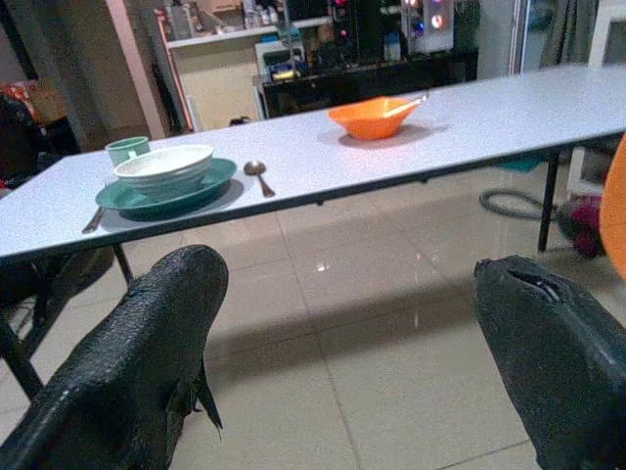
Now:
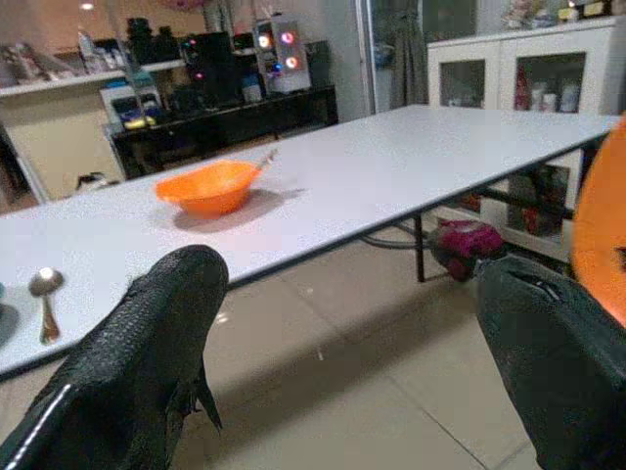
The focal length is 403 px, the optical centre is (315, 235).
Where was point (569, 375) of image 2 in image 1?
on the gripper
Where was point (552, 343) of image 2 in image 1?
on the gripper
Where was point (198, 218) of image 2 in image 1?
[358, 139]
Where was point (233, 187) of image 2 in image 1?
[392, 116]
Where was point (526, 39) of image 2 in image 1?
out of view
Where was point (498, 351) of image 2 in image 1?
on the gripper
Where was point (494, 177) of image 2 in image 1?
out of view
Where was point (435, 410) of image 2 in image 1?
hidden
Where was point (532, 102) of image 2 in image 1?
out of view
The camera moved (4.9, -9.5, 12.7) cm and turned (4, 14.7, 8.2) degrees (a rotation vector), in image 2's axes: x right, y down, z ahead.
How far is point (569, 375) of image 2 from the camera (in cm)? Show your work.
Match in image 1: it moves with the camera, so can't triangulate
Estimated depth ≈ 6.6 cm
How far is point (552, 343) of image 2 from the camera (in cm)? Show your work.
Match in image 1: it moves with the camera, so can't triangulate
Estimated depth ≈ 7.1 cm
